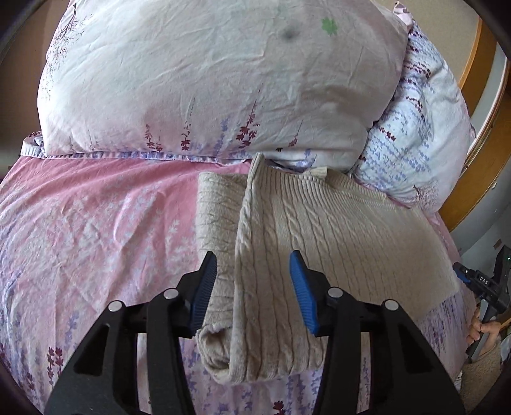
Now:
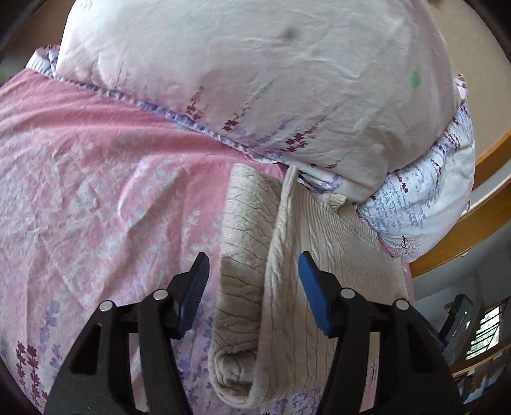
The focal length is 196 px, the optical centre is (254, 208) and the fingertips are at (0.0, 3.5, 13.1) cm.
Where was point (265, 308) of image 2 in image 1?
[236, 283]
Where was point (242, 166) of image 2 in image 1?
[203, 173]
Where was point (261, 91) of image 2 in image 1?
[190, 108]
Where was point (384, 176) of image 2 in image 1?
[364, 133]
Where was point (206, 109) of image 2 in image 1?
[161, 140]
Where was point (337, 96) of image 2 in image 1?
[254, 80]
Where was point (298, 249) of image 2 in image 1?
[272, 221]
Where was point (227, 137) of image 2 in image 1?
[192, 155]
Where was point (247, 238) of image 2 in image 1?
[213, 229]
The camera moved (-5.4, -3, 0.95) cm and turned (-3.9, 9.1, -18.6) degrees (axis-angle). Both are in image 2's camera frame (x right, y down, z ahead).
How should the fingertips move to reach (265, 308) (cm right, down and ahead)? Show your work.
Match in image 1: (236, 283)
Lens distortion: small
Without the rotation = (236, 283) rotated by (3.9, -9.1, 18.6) degrees = (184, 256)
Disparity in x = 184 - 265 = -81 px
Pixels from centre = 184 - 254 = -70 px
Depth = (focal length * move right - pixels from centre * move ahead) / disparity = (196 * (-5.4) - (-70) * 0.95) / (-81) = (-1058.4 - (-66.5)) / (-81) = -991.9 / (-81) = 12.2 cm
Right of the camera ≈ 0.8 cm
Down from the camera ≈ 6.8 cm
From the fingertips = (right, down, depth) - fingertips = (0.8, 6.8, 12.2) - (0.0, 3.5, 13.1) = (0.8, 3.3, -0.9) cm
Would closing now pinch that exact spot? no
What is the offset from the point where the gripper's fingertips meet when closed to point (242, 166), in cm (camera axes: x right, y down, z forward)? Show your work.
Match in image 1: (203, 173)
Lens distortion: small
Without the rotation = (203, 173) rotated by (3.9, -9.1, 18.6) degrees = (185, 136)
Disparity in x = 185 - 242 = -57 px
Pixels from centre = 185 - 254 = -69 px
Depth = (focal length * move right - pixels from centre * move ahead) / disparity = (196 * (-5.4) - (-69) * 0.95) / (-57) = (-1058.4 - (-65.55)) / (-57) = -992.85 / (-57) = 17.4 cm
Right of the camera = (x - centre x) * depth / focal length = (242 - 254) * 17.4 / 196 = -1.1 cm
Down from the camera = (y - centre y) * depth / focal length = (166 - 208) * 17.4 / 196 = -3.7 cm
From the fingertips = (right, down, depth) - fingertips = (-1.1, -3.7, 17.4) - (0.0, 3.5, 13.1) = (-1.1, -7.2, 4.3) cm
Would closing now pinch that exact spot? no
